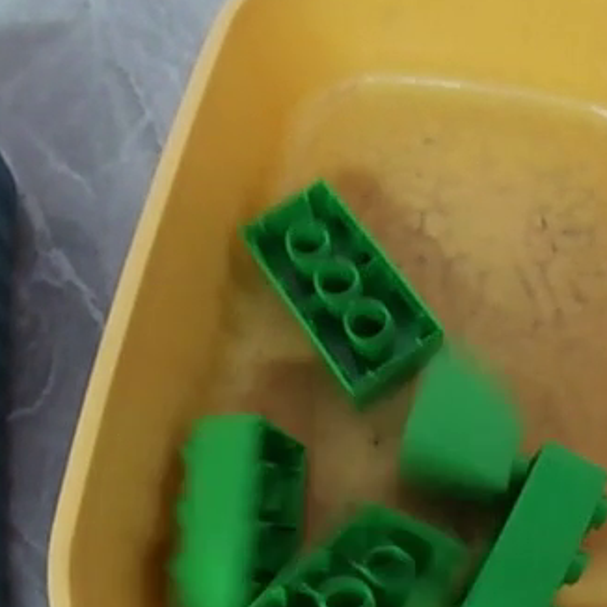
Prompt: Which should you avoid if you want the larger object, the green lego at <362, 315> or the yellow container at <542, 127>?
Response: The green lego.

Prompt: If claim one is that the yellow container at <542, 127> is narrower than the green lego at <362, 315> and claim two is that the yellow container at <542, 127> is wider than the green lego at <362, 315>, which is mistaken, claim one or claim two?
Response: Claim one.

